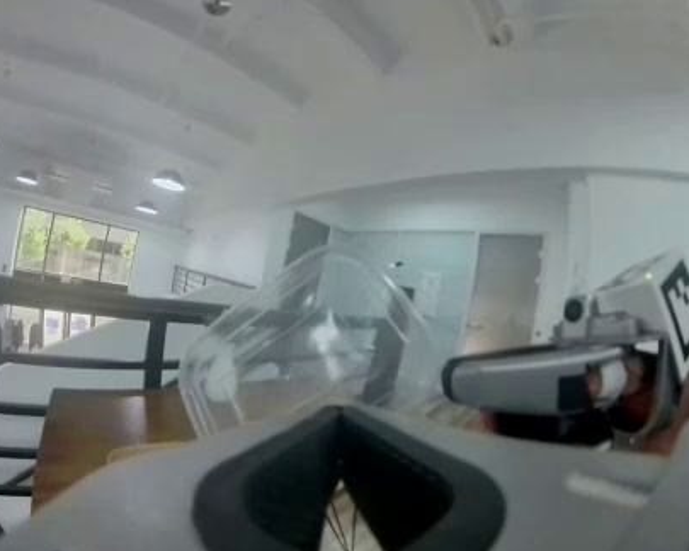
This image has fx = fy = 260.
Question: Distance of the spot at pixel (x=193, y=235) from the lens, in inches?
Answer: The depth is 244.0 in.

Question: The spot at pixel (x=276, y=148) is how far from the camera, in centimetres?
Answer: Somewhere near 391.1 cm.

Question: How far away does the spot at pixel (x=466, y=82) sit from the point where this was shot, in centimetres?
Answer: Around 201.5 cm.

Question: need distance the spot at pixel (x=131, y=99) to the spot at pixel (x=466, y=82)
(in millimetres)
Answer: About 4990 mm apart.

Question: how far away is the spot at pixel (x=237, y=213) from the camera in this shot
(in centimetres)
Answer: Close to 471.5 cm.

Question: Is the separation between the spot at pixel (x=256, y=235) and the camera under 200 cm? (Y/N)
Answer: N.

